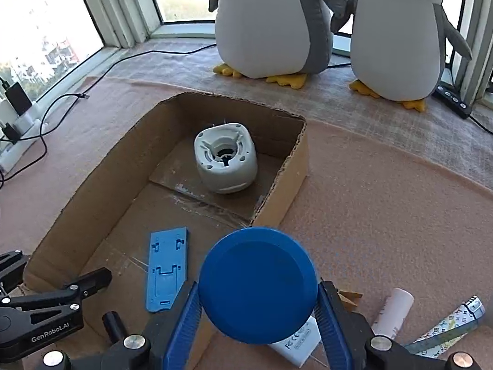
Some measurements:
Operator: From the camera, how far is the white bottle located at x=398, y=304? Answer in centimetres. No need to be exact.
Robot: 18 centimetres
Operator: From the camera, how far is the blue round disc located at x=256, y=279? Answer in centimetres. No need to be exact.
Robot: 11 centimetres
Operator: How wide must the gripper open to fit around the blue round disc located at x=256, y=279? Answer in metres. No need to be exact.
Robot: 0.05 metres
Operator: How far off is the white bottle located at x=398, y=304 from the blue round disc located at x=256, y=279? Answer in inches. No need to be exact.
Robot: 5 inches
